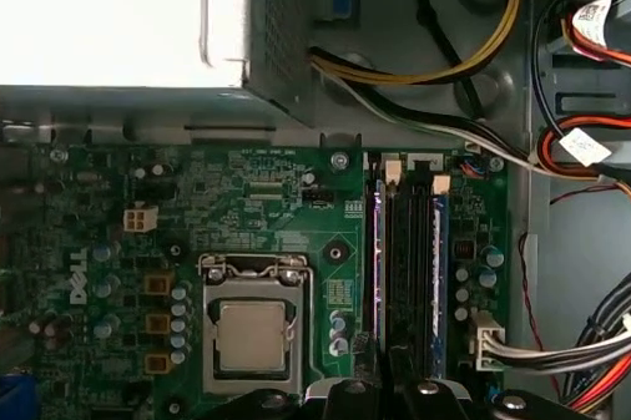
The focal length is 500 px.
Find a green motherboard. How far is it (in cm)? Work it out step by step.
Position in the image: (187, 278)
Opposite edges: (20, 299), (508, 295)
Span in the image = √((508 - 20)² + (299 - 295)²) = 488 px
Actual span ≈ 22.8 cm
Depth = focal length × actual span / span in the image = 500 × 22.8 / 488 = 23.4 cm
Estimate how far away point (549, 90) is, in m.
0.234
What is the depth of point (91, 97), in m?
0.112
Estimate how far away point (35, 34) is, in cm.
8.9
